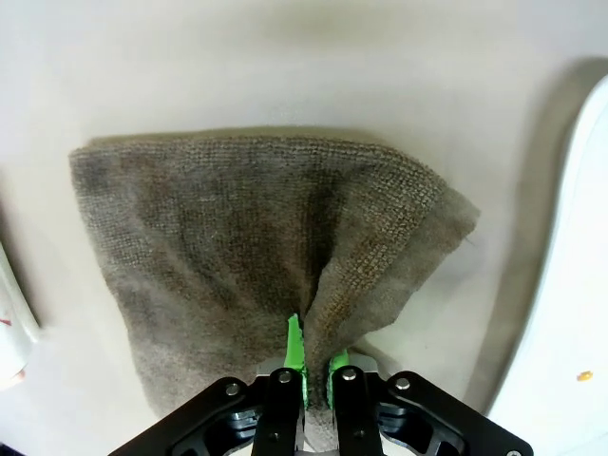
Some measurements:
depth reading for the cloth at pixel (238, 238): 0.13 metres
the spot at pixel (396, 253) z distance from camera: 0.11 metres
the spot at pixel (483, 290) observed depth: 0.15 metres
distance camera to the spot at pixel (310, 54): 0.11 metres
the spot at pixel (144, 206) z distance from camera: 0.12 metres
